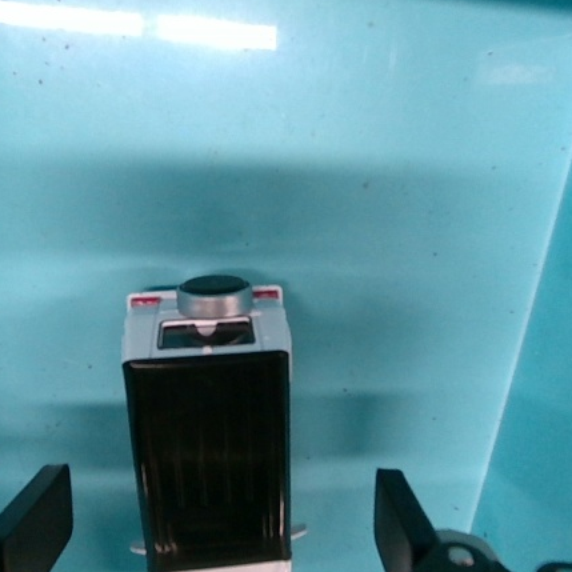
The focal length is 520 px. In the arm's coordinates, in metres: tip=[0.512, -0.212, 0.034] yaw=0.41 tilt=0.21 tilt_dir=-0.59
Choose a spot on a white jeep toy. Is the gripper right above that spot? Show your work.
White jeep toy: at (211, 438)
Where the gripper would land: (228, 481)
Offset right in the image ~ -0.005 m
Offset up in the image ~ 0.027 m
Image right, in the arm's axes = (cos(yaw), sin(yaw)) = (cos(0.41), sin(0.41)) = (0.917, 0.399)
Image up, in the arm's axes = (-sin(yaw), cos(yaw)) = (-0.399, 0.917)
Move = offset right * image right + offset up * image up = -0.005 * (0.917, 0.399) + 0.027 * (-0.399, 0.917) = (-0.015, 0.023) m
Target = tip + move = (0.512, -0.212) + (-0.015, 0.023) = (0.497, -0.189) m
Length of the move = sqrt((-0.015)**2 + 0.023**2) = 0.027 m
Lined up (within 0.02 m)? 0.027 >= 0.02, so no
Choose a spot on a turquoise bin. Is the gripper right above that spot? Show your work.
Turquoise bin: at (232, 146)
Where the gripper would land: (228, 481)
Offset right in the image ~ 0.007 m
Offset up in the image ~ 0.103 m
Image right, in the arm's axes = (cos(yaw), sin(yaw)) = (cos(0.41), sin(0.41)) = (0.917, 0.399)
Image up, in the arm's axes = (-sin(yaw), cos(yaw)) = (-0.399, 0.917)
Move = offset right * image right + offset up * image up = 0.007 * (0.917, 0.399) + 0.103 * (-0.399, 0.917) = (-0.035, 0.097) m
Target = tip + move = (0.512, -0.212) + (-0.035, 0.097) = (0.477, -0.115) m
Length of the move = sqrt((-0.035)**2 + 0.097**2) = 0.103 m
Lined up (within 0.02 m)? 0.103 >= 0.02, so no
